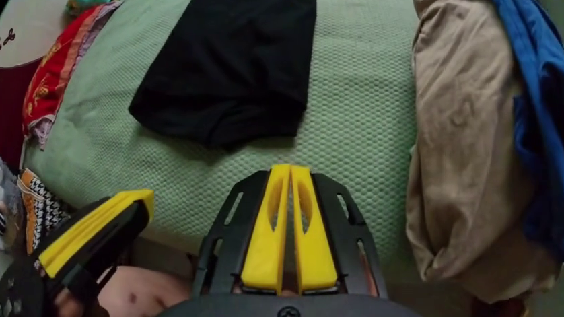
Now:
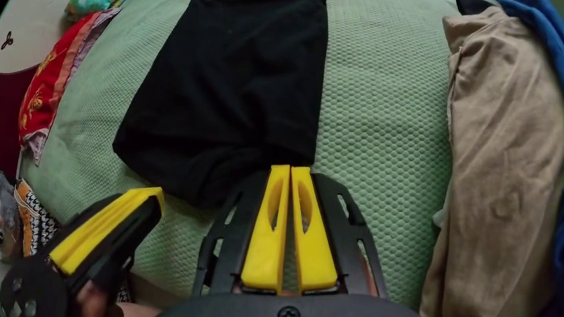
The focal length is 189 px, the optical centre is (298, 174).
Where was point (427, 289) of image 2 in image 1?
[409, 207]
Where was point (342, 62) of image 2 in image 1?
[327, 35]
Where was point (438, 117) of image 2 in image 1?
[410, 74]
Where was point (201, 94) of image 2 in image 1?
[211, 61]
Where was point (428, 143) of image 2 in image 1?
[402, 93]
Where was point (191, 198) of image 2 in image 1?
[202, 139]
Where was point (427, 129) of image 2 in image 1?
[401, 82]
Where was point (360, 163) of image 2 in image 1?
[343, 108]
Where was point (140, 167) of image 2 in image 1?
[154, 124]
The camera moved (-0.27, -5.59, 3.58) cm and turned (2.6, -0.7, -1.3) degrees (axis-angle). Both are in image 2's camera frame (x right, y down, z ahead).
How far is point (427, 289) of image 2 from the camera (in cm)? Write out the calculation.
In image 1: (409, 207)
Lens distortion: too large to triangulate
Depth by eye ≈ 11.7 cm
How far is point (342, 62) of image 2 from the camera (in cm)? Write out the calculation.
In image 1: (327, 35)
Lens distortion: too large to triangulate
Depth by eye ≈ 20.3 cm
